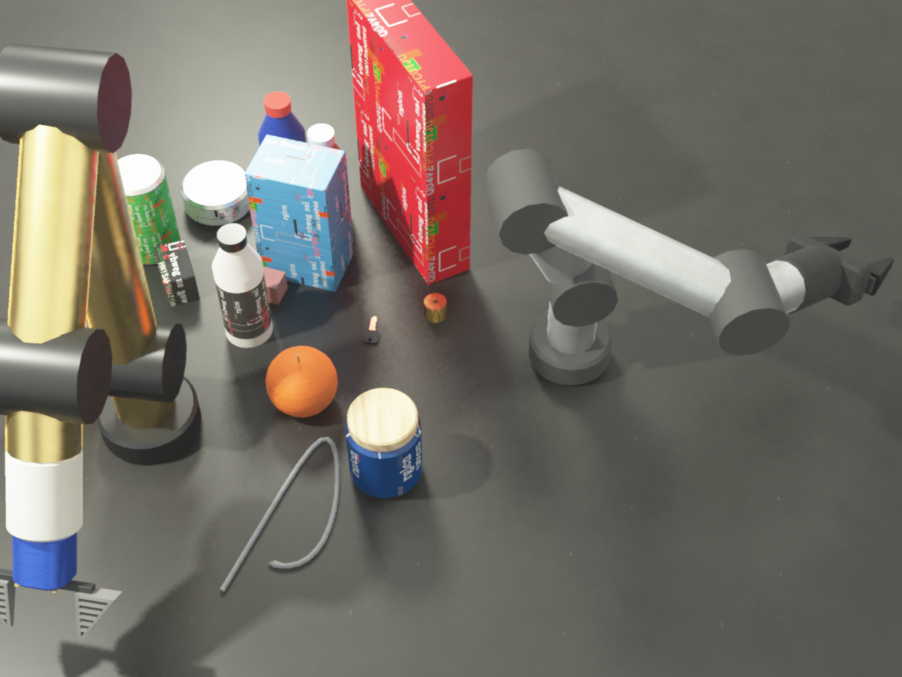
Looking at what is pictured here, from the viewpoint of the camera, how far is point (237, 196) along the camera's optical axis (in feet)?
5.24

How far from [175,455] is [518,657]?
420mm

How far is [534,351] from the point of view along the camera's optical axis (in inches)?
57.13

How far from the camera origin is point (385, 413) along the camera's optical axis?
4.315ft

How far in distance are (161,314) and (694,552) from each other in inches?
25.80

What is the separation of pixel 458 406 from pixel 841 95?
28.40 inches

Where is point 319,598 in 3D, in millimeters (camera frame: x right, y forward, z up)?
(-128, 1296, -254)

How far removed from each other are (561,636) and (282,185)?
55.8 centimetres

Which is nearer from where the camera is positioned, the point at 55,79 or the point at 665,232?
the point at 55,79

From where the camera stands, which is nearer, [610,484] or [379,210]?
[610,484]

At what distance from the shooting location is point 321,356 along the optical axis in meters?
1.41

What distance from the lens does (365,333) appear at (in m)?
1.50

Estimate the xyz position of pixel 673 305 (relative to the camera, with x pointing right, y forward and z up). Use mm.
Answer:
(257, 1533, 39)

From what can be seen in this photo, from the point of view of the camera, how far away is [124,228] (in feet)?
3.90

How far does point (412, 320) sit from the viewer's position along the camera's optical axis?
151.8cm

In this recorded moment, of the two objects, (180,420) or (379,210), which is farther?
(379,210)

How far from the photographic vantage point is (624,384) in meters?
1.46
